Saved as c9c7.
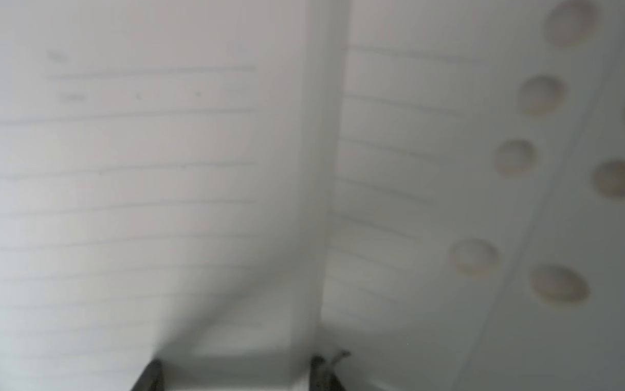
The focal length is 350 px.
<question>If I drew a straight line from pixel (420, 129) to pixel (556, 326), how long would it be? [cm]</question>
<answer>That's roughly 4.2 cm.</answer>
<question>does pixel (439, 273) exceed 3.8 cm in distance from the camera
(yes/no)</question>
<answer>yes</answer>
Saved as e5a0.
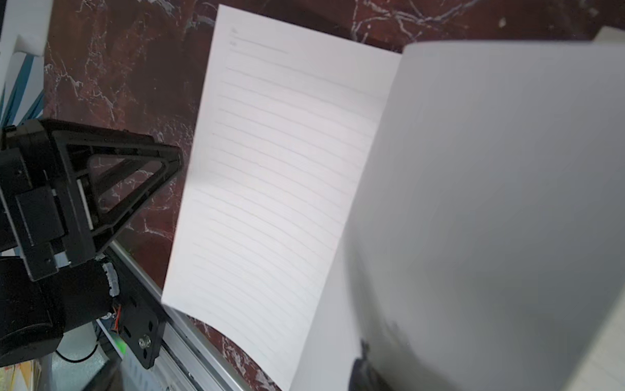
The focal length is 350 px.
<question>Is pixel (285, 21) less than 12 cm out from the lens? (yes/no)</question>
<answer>no</answer>
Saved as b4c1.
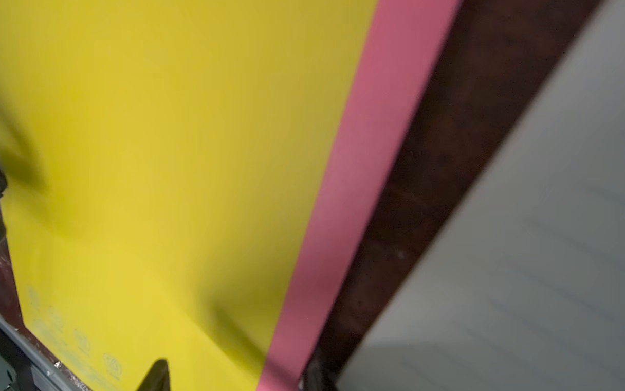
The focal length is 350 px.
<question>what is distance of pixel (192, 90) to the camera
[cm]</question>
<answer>Roughly 7.3 cm.</answer>
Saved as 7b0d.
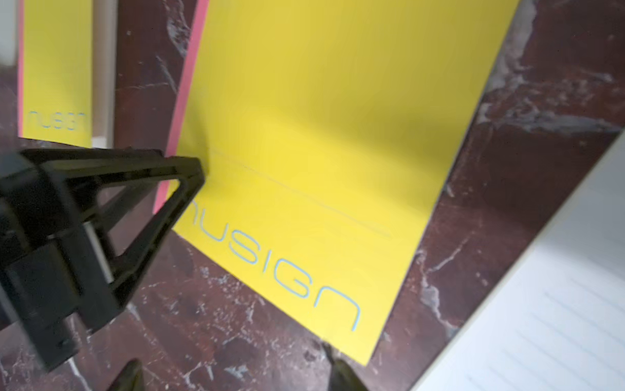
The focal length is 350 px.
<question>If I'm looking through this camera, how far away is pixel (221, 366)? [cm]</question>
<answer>Depth: 20.5 cm.</answer>
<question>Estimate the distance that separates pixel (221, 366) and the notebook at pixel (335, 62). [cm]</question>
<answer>Looks like 17.1 cm.</answer>
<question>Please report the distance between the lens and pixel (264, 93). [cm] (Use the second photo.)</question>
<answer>Roughly 22.7 cm.</answer>
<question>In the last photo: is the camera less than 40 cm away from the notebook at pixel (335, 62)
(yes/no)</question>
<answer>yes</answer>
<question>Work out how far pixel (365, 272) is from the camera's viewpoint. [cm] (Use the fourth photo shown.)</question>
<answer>Looks like 16.5 cm.</answer>
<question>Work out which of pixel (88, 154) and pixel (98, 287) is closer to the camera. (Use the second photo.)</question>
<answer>Closer: pixel (88, 154)</answer>
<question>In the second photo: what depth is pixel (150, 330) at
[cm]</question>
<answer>I'd say 32.7 cm.</answer>
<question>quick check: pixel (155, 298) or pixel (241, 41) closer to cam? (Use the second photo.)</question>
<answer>Pretty sure it's pixel (241, 41).</answer>
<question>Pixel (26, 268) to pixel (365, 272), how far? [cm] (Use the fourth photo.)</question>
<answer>13.4 cm or so.</answer>
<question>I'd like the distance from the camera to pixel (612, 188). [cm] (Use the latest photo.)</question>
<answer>About 13.1 cm.</answer>
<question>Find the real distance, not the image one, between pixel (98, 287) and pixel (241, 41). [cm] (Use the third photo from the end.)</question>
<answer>27.9 cm or so.</answer>
